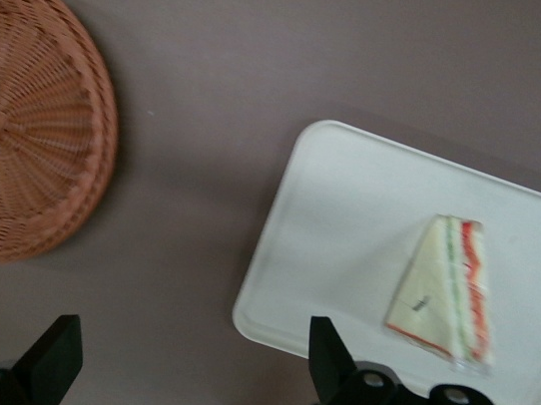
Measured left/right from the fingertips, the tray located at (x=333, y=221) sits 13.0 cm to the right.
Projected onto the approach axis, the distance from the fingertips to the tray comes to 25.8 cm.
